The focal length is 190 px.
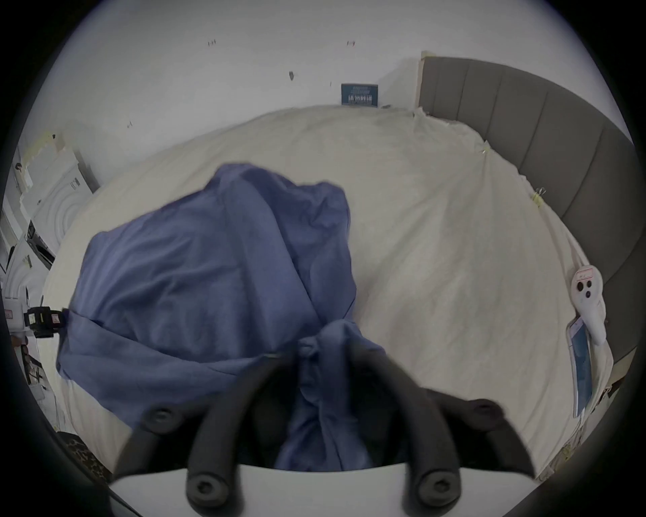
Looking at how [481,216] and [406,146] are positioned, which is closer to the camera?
[481,216]

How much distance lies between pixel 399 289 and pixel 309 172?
0.232 metres

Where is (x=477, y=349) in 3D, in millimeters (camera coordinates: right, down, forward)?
(145, 86, 129)

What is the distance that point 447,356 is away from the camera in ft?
0.432

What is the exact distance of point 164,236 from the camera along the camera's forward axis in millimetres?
215

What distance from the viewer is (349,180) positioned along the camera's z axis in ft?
0.885

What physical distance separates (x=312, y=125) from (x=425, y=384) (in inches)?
23.59

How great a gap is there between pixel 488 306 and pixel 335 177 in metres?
0.269

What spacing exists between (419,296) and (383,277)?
4.1 centimetres

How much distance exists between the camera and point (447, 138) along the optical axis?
37.5 cm

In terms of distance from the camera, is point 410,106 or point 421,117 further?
point 410,106

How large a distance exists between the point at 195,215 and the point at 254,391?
0.265 metres

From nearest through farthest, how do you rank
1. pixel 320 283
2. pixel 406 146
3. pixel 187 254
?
pixel 320 283
pixel 187 254
pixel 406 146

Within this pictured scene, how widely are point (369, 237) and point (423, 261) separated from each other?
6.4 centimetres

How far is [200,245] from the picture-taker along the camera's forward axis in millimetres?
206

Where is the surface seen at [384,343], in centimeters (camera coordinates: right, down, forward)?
(5.2, 7.1, 14.7)

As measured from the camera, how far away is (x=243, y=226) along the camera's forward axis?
0.632 ft

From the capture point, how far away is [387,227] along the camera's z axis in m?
0.212

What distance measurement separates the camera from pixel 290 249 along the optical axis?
7.56 inches

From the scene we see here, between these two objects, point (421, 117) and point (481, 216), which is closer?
point (481, 216)

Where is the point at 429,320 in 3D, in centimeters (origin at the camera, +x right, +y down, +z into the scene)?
(9.7, 5.6, 15.1)

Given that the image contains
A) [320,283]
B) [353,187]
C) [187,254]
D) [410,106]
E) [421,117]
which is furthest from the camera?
[410,106]

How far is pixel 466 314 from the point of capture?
5.85 inches
